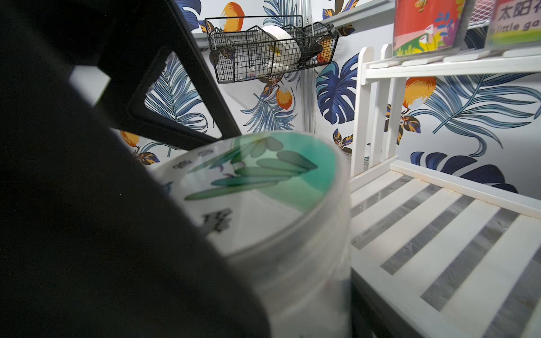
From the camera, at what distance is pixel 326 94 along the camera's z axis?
0.70 metres

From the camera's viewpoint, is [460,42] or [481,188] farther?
[481,188]

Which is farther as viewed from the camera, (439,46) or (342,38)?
(342,38)

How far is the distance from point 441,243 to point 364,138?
0.13 meters

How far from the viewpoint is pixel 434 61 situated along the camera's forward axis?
0.557 ft

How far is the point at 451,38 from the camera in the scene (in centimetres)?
17.8

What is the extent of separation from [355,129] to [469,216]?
144 millimetres

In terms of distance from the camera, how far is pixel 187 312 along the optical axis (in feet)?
0.14

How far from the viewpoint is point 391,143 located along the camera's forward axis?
1.015 feet

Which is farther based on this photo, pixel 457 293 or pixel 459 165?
pixel 459 165

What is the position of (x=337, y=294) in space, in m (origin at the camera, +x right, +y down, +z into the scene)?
(0.026, 0.041, 0.065)

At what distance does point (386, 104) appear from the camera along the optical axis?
259 millimetres

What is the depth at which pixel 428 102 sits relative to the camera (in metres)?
0.47

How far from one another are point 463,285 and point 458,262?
21mm

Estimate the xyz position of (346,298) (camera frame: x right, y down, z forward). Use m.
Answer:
(0.031, 0.045, 0.069)

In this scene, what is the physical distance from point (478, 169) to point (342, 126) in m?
0.36

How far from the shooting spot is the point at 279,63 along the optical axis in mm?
534

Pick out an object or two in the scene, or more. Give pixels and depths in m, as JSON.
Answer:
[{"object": "shelf", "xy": [438, 220], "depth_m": 0.203}]
